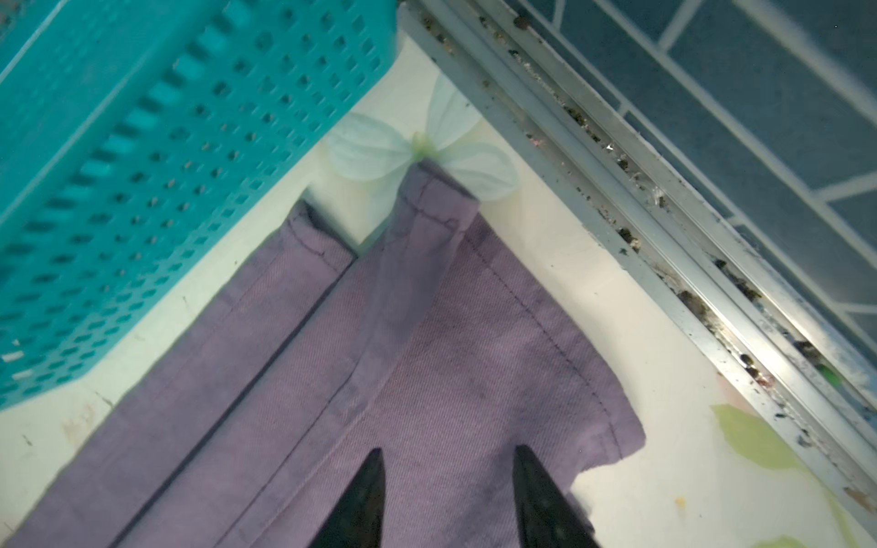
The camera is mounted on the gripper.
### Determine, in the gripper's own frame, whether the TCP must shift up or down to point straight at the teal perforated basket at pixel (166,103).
up

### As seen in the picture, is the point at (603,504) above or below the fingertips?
below

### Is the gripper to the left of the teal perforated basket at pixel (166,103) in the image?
no

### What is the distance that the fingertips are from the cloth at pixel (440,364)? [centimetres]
7.0 centimetres

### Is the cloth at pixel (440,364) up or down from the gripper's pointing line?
down

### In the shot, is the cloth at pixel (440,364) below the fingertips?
no

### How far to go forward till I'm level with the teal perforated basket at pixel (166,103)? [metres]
0.043 metres

